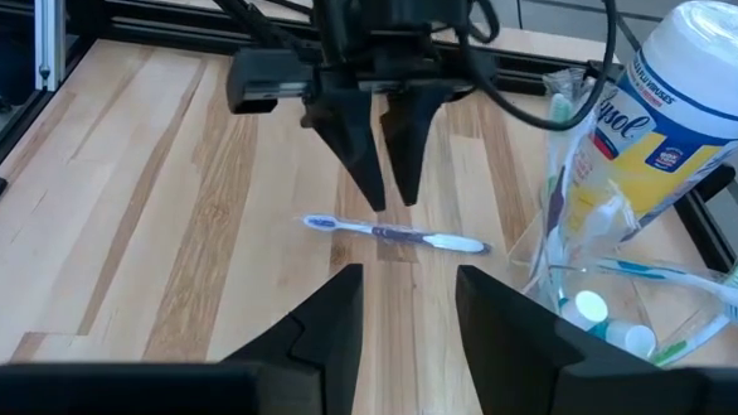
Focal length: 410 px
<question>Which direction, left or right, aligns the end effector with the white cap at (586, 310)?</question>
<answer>right</answer>
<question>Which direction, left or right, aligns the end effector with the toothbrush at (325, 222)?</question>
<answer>left</answer>
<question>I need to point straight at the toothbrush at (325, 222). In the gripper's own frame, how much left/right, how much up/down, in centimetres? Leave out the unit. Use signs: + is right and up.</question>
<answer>(-5.4, -9.4)</answer>
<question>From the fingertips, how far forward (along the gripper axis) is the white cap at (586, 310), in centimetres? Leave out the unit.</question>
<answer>13.6</answer>
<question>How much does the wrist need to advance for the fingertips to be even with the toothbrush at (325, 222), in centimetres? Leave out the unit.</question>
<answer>27.0</answer>
